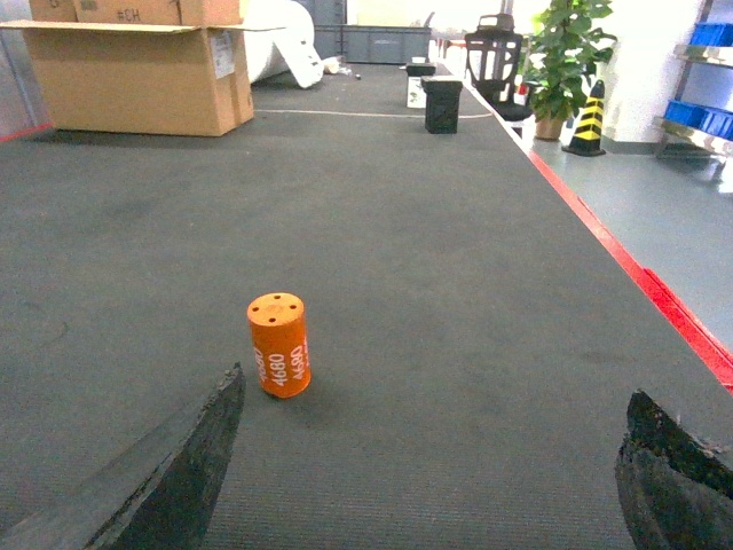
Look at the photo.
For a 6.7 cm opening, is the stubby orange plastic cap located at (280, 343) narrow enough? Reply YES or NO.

YES.

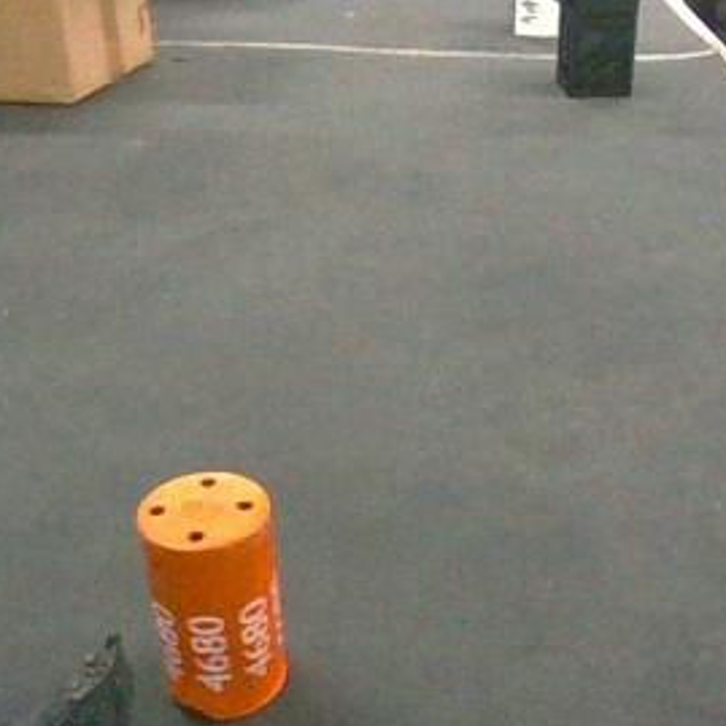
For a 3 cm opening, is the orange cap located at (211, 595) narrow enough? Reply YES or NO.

NO.

